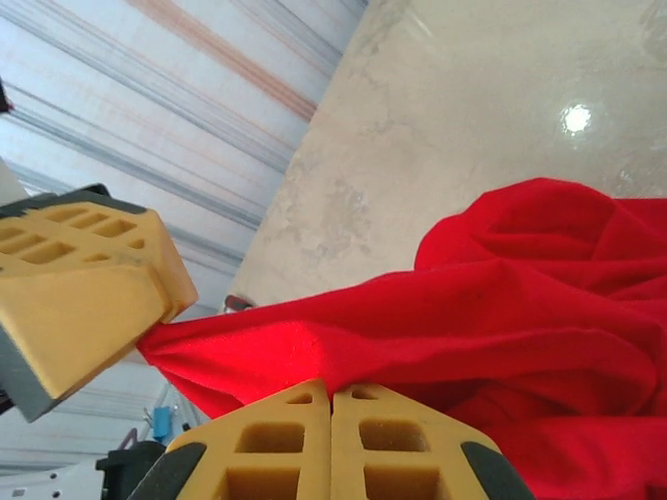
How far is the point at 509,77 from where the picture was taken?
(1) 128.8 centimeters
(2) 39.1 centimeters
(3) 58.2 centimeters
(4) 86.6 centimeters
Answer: (2)
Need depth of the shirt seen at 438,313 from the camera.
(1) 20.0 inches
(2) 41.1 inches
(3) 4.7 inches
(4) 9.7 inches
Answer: (3)
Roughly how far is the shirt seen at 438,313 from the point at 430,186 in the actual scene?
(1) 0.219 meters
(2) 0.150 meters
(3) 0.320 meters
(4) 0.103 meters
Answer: (3)
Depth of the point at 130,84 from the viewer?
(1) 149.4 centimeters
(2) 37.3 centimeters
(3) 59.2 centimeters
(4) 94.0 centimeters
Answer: (3)
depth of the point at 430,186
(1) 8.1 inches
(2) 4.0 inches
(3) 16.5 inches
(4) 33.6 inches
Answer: (3)
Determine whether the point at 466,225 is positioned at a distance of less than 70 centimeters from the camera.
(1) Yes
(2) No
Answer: (1)
